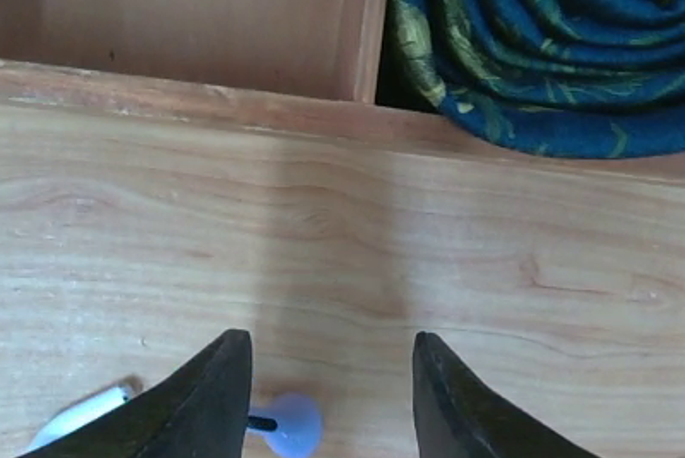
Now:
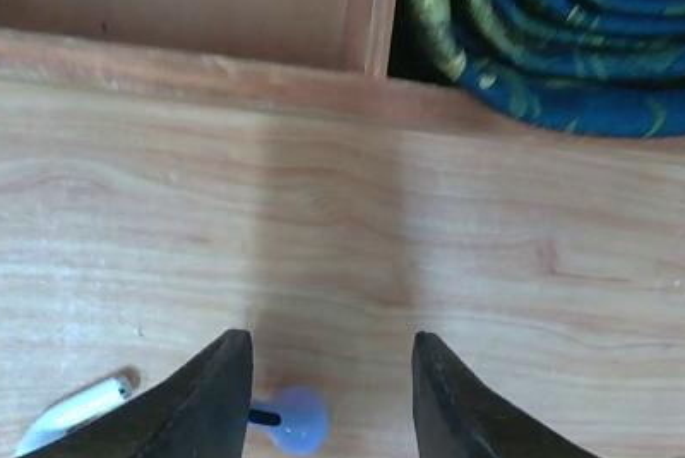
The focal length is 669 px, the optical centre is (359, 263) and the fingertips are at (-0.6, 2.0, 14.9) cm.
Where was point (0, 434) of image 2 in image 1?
[9, 441]
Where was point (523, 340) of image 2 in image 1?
[507, 350]
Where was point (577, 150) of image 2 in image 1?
[551, 170]
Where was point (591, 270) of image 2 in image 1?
[572, 282]
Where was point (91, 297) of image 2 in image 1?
[97, 309]
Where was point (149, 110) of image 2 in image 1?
[153, 132]
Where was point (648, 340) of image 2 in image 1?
[626, 349]
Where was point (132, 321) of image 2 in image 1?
[136, 332]
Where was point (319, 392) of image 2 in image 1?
[314, 399]
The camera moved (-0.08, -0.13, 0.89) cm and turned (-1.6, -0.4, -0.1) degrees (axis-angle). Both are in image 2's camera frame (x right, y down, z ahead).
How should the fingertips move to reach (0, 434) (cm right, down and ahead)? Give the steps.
In image 1: (9, 441)
Lens distortion: small
Corrected for the turn = (9, 441) rotated by (1.6, 0.4, 0.1) degrees = (17, 420)
Shift in x = 17 - 0 = 17 px
Pixels from centre = 17 - 359 = -342 px
Depth = (focal length * move right - pixels from centre * move ahead) / shift = (669 * (-0.08) - (-342) * 0.89) / 17 = (-53.52 - (-304.38)) / 17 = 250.86 / 17 = 14.8 cm
Right of the camera = (x - centre x) * depth / focal length = (0 - 359) * 14.8 / 669 = -7.9 cm
Down from the camera = (y - centre y) * depth / focal length = (434 - 263) * 14.8 / 669 = 3.8 cm
Offset = (right, down, depth) - fingertips = (-7.9, 3.8, 14.8) - (-0.6, 2.0, 14.9) = (-7.3, 1.8, -0.1) cm
Would the fingertips close on that exact spot? no
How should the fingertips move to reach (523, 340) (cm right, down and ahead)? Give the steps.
In image 1: (507, 350)
Lens distortion: small
Corrected for the turn = (507, 350) rotated by (1.6, 0.4, 0.1) degrees = (511, 331)
Shift in x = 511 - 523 = -12 px
Pixels from centre = 511 - 359 = 152 px
Depth = (focal length * move right - pixels from centre * move ahead) / shift = (669 * (-0.08) - 152 * 0.89) / (-12) = (-53.52 - 135.28) / (-12) = -188.8 / (-12) = 15.7 cm
Right of the camera = (x - centre x) * depth / focal length = (523 - 359) * 15.7 / 669 = 3.8 cm
Down from the camera = (y - centre y) * depth / focal length = (340 - 263) * 15.7 / 669 = 1.8 cm
Offset = (right, down, depth) - fingertips = (3.8, 1.8, 15.7) - (-0.6, 2.0, 14.9) = (4.4, -0.2, 0.8) cm
Would the fingertips close on that exact spot? maybe
